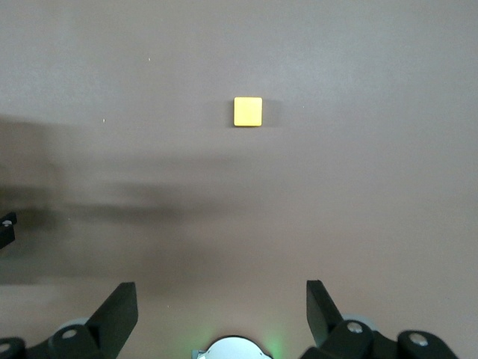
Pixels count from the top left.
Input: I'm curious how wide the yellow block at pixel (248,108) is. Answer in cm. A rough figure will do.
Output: Just about 5 cm.
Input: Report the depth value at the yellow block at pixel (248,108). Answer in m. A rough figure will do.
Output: Estimated at 0.53 m.
